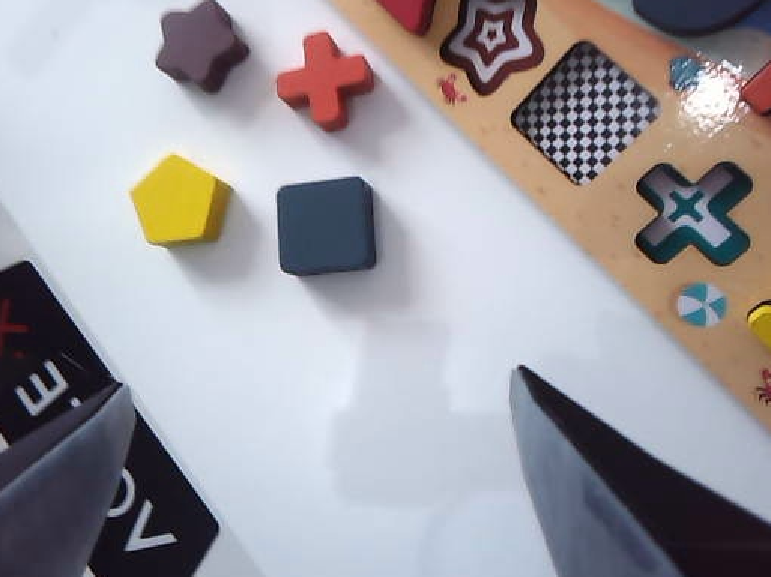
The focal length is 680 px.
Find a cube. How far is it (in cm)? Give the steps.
Location: (328, 226)
Edge pixels: (277, 230), (375, 223)
Apparent span = √((375 − 277)² + (230 − 223)²) = 98 px
Real span ≈ 3.6 cm
Depth = focal length × real span ÷ apparent span = 680 × 3.6 ÷ 98 = 25.0 cm
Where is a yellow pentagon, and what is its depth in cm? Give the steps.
Location: (181, 199)
Edge pixels: (136, 183), (220, 229)
Apparent span = √((220 − 136)² + (229 − 183)²) = 96 px
Real span ≈ 3.8 cm
Depth = focal length × real span ÷ apparent span = 680 × 3.8 ÷ 96 = 26.9 cm
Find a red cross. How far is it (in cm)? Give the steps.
Location: (323, 78)
Edge pixels: (307, 108), (345, 54)
Apparent span = √((345 − 307)² + (108 − 54)²) = 66 px
Real span ≈ 2.5 cm
Depth = focal length × real span ÷ apparent span = 680 × 2.5 ÷ 66 = 25.8 cm
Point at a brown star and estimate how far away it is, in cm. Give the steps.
Location: (202, 45)
Edge pixels: (163, 14), (230, 71)
Apparent span = √((230 − 163)² + (71 − 14)²) = 88 px
Real span ≈ 3.5 cm
Depth = focal length × real span ÷ apparent span = 680 × 3.5 ÷ 88 = 27.0 cm
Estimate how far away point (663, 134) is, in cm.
21.7
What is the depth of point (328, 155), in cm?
26.8
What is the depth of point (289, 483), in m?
0.262
